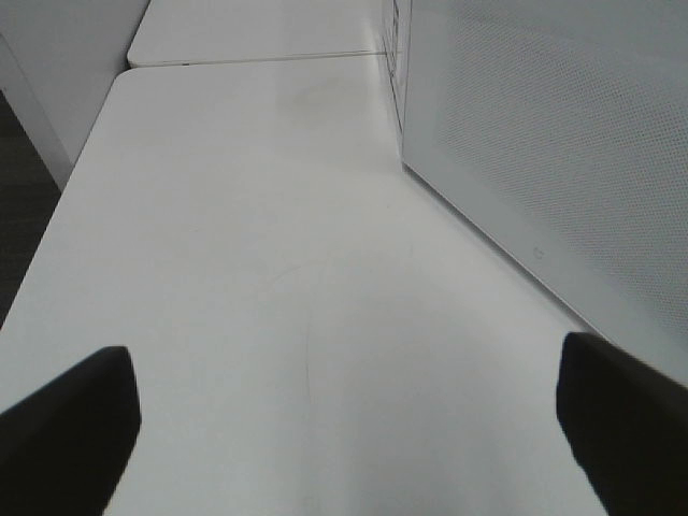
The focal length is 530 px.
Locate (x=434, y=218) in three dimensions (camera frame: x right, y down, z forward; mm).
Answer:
(88, -15, 501)

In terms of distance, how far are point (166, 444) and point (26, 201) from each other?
1482 millimetres

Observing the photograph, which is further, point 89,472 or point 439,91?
point 439,91

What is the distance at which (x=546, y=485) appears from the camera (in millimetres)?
340

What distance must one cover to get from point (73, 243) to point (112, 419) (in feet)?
1.447

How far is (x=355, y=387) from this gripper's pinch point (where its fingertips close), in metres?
0.281

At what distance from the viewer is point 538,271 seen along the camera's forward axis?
0.434 metres

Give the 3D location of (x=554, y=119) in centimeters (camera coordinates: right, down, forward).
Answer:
(13.7, -7.4, 34.6)

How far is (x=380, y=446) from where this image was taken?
1.182ft

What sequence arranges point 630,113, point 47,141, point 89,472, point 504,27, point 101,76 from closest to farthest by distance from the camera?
point 89,472 → point 630,113 → point 504,27 → point 47,141 → point 101,76

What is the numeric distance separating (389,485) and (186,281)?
23.8 cm

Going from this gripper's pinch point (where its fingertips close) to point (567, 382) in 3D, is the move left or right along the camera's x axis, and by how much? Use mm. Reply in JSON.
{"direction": "right", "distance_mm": 49}

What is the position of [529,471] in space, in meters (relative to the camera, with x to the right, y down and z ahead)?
(0.121, 0.153, 0.346)

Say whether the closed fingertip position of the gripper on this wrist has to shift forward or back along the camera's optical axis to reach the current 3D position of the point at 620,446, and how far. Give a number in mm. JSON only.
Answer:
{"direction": "back", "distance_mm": 23}

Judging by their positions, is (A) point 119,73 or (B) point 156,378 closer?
(B) point 156,378

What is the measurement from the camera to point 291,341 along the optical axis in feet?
1.371

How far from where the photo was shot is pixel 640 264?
337 millimetres

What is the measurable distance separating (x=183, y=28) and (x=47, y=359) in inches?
21.00

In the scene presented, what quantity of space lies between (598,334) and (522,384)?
0.245 ft

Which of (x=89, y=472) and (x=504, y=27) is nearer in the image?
(x=89, y=472)

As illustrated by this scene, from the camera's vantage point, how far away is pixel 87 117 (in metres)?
0.613

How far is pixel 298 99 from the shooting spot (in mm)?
643

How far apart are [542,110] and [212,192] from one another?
12.81 inches

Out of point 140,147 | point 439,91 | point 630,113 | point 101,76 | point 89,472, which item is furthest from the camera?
point 101,76

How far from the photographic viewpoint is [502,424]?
36.7 centimetres

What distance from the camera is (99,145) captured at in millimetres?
598

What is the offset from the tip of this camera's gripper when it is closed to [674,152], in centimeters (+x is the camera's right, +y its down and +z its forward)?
(17.7, -7.6, 16.4)
